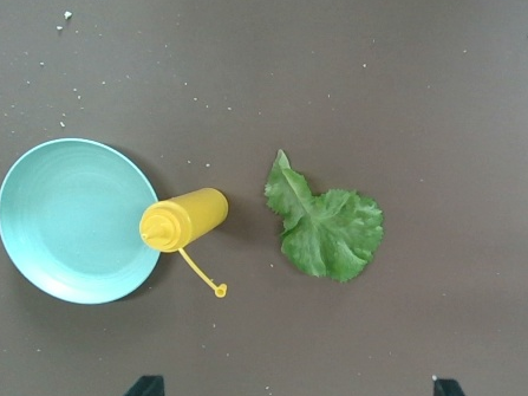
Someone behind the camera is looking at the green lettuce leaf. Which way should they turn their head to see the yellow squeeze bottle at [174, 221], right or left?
Left
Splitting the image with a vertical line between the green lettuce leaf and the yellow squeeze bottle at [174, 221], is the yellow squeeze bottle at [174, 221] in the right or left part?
Left
